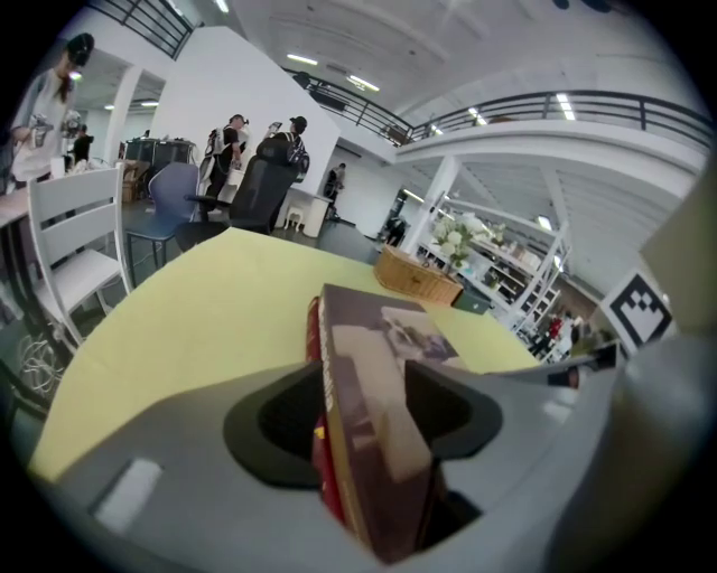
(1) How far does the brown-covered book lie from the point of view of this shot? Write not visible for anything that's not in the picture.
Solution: 12.1 centimetres
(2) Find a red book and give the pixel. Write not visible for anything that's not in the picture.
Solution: (313, 334)
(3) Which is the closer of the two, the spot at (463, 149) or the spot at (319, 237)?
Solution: the spot at (463, 149)
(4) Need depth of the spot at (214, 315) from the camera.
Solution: 18.4 centimetres
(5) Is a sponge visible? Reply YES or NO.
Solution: NO
